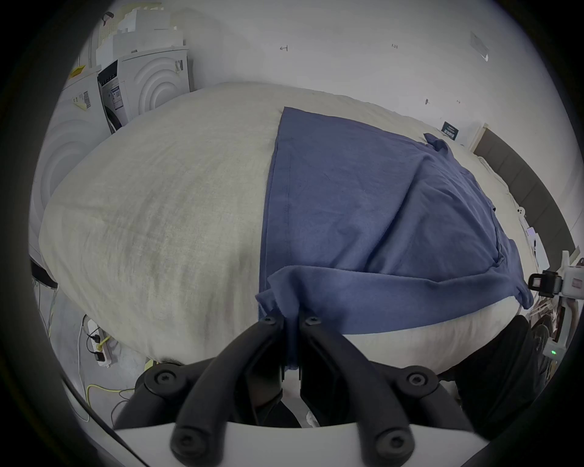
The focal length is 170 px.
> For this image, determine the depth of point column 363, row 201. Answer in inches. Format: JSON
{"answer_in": 7.2}
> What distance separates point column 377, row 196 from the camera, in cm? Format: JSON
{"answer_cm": 19.1}
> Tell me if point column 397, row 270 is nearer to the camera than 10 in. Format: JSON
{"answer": true}
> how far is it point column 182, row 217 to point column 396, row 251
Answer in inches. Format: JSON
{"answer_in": 8.1}
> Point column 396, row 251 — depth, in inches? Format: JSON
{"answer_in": 5.5}
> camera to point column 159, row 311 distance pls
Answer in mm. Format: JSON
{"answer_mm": 100}
